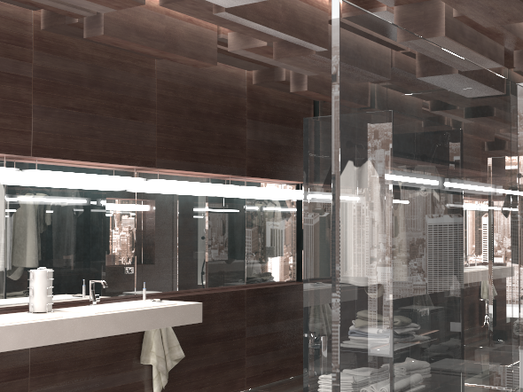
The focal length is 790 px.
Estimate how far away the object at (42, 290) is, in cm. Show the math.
Opposite edges: (41, 267), (41, 312)
Physical size ≈ 26.9 cm
Size in pixels = 312 − 267 = 45 px
Depth = focal length × physical size / size in pixels = 790 × 26.9 / 45 = 472.2 cm
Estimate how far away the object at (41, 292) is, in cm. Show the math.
Opposite edges: (41, 266), (40, 312)
Physical size ≈ 27.1 cm
Size in pixels = √((41 − 40)² + (312 − 266)²) = 46 px
Depth = focal length × physical size / size in pixels = 790 × 27.1 / 46 = 465.4 cm
